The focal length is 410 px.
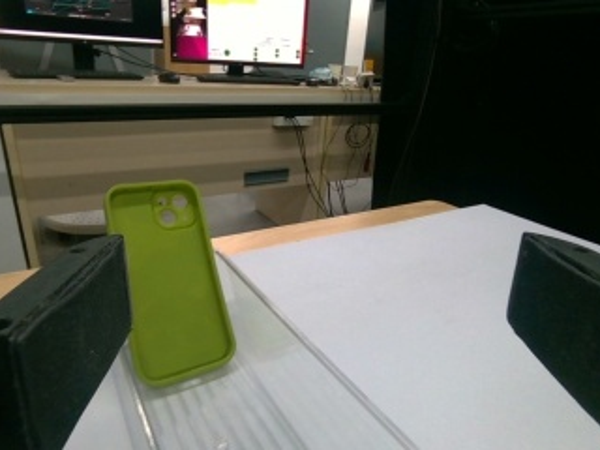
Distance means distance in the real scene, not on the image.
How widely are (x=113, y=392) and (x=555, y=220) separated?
4.838 ft

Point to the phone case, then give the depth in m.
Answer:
(169, 282), 0.311 m

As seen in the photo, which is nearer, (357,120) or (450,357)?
(450,357)

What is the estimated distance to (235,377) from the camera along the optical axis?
0.304 metres

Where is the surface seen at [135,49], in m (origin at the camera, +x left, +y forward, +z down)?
(0.750, 1.807, -0.802)

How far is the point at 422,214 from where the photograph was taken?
2.419ft

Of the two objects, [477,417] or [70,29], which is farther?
[70,29]

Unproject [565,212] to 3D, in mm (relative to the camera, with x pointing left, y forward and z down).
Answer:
(-843, 1343, -39)

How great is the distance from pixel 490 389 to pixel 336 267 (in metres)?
0.211

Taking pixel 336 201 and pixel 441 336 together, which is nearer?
pixel 441 336

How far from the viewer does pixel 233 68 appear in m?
1.881

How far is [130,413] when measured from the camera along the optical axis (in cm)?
26.4

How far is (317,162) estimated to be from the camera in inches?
71.97

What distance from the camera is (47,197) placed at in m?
1.289

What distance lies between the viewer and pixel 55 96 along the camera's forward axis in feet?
3.844

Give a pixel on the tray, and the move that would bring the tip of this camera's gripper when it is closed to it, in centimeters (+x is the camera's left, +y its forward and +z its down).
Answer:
(289, 394), offset (1.0, 18.1, 11.6)

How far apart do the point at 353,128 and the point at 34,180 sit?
128.8cm

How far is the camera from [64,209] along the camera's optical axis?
4.378 feet
